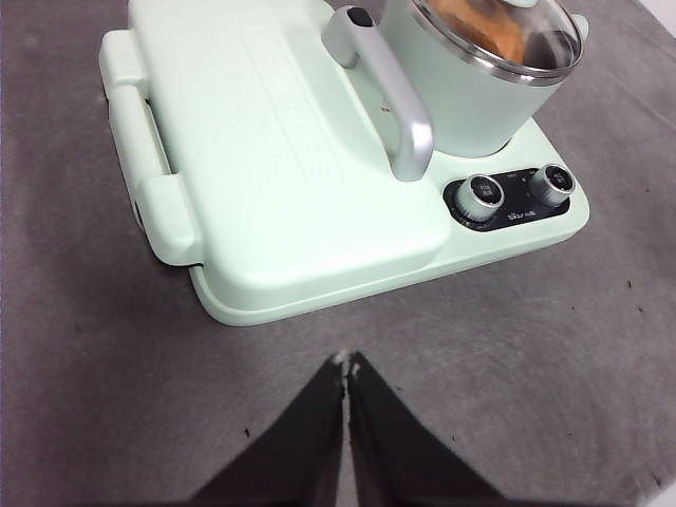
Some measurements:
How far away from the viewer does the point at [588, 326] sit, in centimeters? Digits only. 43.5
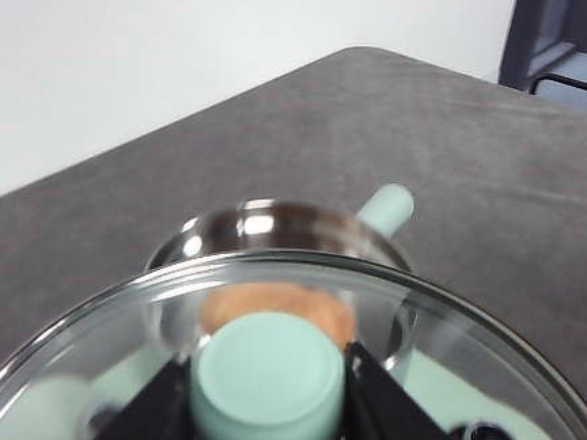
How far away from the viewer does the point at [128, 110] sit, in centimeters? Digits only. 73.1
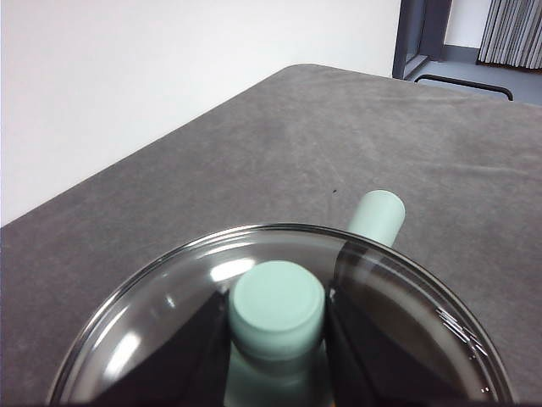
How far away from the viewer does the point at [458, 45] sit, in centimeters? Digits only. 298.7
